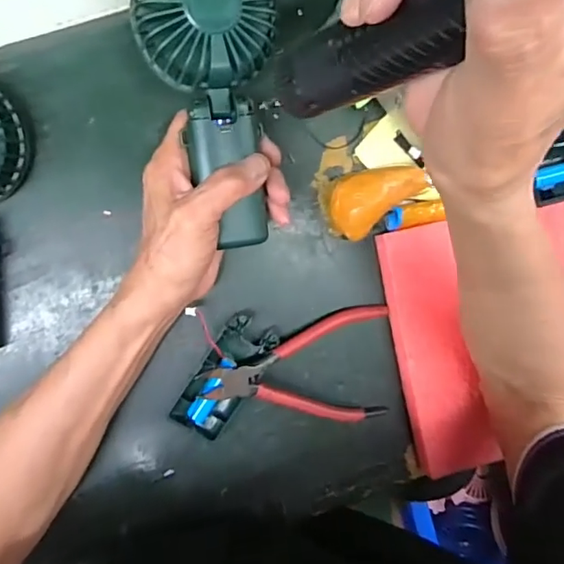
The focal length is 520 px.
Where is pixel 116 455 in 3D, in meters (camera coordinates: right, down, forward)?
(-0.124, 0.130, 0.387)

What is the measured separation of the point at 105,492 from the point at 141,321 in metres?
0.150

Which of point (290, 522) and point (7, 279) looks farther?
point (290, 522)

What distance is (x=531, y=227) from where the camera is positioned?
228mm

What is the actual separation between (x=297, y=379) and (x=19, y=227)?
23.3 centimetres

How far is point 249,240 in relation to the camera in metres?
0.340

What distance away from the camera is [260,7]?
30.5 centimetres

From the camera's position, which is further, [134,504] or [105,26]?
[134,504]

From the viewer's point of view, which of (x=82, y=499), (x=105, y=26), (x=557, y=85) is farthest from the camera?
(x=82, y=499)

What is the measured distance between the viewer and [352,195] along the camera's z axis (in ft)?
1.181

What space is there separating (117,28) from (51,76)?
55 millimetres

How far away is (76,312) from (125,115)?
0.144 metres

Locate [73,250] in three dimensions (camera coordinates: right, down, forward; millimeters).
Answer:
(-149, -22, 368)

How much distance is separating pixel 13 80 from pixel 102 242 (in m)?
0.121

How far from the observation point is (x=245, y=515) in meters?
0.408

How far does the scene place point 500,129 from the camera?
0.156 metres

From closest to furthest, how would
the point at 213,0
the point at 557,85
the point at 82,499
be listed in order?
1. the point at 557,85
2. the point at 213,0
3. the point at 82,499

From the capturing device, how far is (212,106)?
0.321m

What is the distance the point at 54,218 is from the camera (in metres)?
0.364

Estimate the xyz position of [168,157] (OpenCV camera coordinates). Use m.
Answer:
(-0.071, -0.077, 0.320)

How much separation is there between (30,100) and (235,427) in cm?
27.6

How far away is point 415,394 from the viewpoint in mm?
393

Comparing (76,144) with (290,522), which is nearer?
(76,144)
